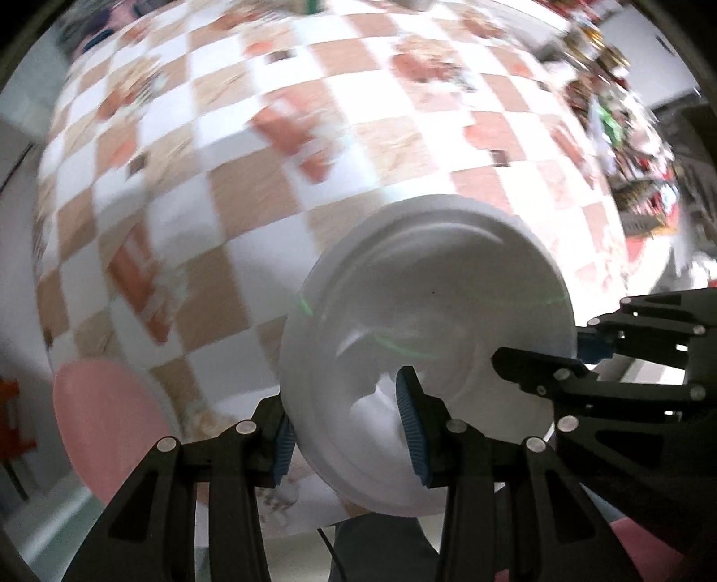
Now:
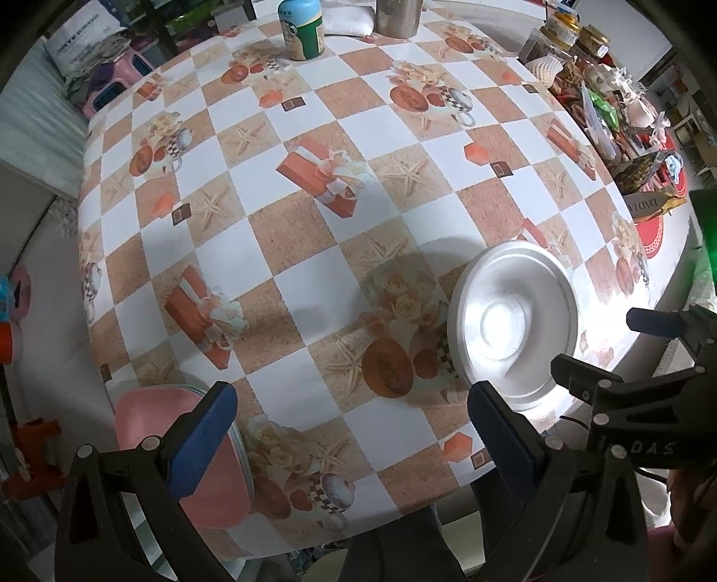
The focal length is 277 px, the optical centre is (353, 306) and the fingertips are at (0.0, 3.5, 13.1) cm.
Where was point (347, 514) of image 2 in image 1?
[290, 512]
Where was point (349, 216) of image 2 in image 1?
[320, 182]
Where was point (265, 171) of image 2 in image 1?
[235, 123]
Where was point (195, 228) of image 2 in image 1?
[149, 180]
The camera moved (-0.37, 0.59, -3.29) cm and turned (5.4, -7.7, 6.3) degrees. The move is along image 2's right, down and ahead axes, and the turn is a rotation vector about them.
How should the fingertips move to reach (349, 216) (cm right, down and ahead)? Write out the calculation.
Match in image 1: (320, 182)
Lens distortion: small
Without the rotation = (320, 182) rotated by (-5.4, 7.7, -6.3) degrees = (346, 215)
Parallax in x = 346 - 349 = -3 px, too small to triangulate
Estimated depth ≈ 25.0 cm
Right of the camera ≈ -0.3 cm
Down from the camera ≈ -8.4 cm
From the fingertips = (right, down, depth) - fingertips = (-0.3, -8.4, 25.0) - (0.0, 3.5, 13.1) = (-0.3, -11.9, 11.9) cm
Would closing now pinch that exact spot? no
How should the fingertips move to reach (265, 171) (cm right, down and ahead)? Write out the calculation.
Match in image 1: (235, 123)
Lens distortion: too large to triangulate
Estimated depth ≈ 25.3 cm
Right of the camera ≈ -9.1 cm
Down from the camera ≈ -14.0 cm
From the fingertips = (right, down, depth) - fingertips = (-9.1, -14.0, 25.3) - (0.0, 3.5, 13.1) = (-9.1, -17.5, 12.2) cm
Would closing now pinch that exact spot? no
